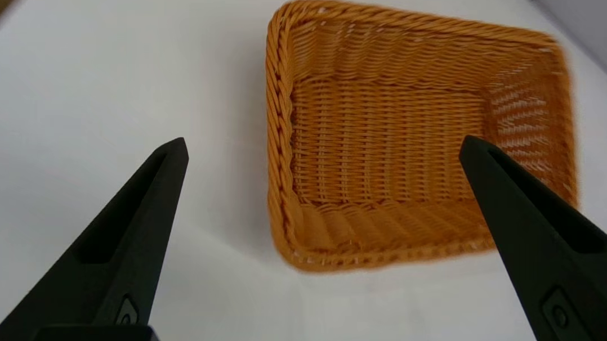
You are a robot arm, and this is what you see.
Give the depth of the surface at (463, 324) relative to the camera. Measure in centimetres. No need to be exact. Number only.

41

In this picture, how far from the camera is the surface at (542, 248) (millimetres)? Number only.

84

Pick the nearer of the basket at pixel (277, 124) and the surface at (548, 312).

surface at (548, 312)

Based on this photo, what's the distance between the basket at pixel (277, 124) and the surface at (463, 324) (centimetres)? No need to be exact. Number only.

32

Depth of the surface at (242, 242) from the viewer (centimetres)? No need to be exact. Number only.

34

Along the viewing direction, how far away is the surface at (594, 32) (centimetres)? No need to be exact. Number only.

46

